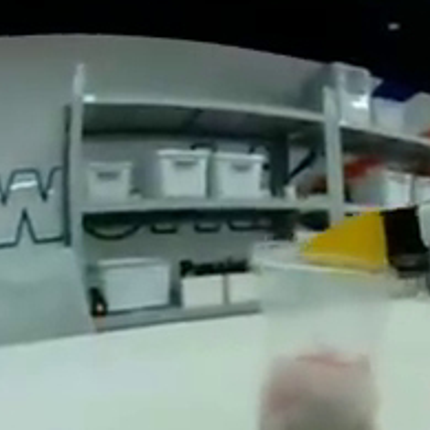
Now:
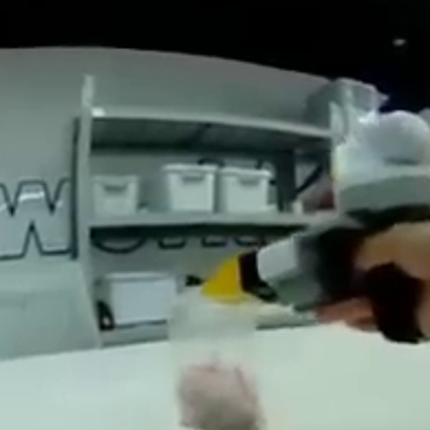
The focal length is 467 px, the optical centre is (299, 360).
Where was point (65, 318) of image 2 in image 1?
[58, 305]
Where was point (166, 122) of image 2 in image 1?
[158, 108]
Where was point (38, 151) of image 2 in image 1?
[30, 139]
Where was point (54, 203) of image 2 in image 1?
[46, 191]
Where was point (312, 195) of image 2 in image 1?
[305, 179]
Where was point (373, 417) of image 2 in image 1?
hidden
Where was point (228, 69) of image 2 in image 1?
[220, 54]
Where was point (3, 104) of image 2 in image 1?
out of view
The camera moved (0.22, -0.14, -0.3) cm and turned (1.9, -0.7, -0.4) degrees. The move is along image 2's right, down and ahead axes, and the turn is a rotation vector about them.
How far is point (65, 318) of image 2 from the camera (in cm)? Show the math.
Same point in image 1: (58, 305)
Lens distortion: too large to triangulate
Estimated depth ≈ 160.4 cm
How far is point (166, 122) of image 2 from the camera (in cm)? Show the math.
Same point in image 1: (158, 108)
Lens distortion: too large to triangulate
Estimated depth ≈ 233.5 cm
